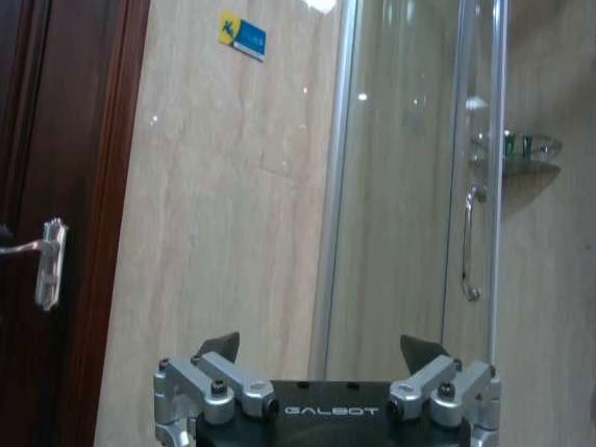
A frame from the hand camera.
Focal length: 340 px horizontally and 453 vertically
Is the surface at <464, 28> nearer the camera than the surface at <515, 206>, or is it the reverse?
the surface at <464, 28>
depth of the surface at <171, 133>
about 76.0 centimetres
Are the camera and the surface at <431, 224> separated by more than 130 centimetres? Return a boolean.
false
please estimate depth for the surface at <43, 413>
about 70.7 centimetres
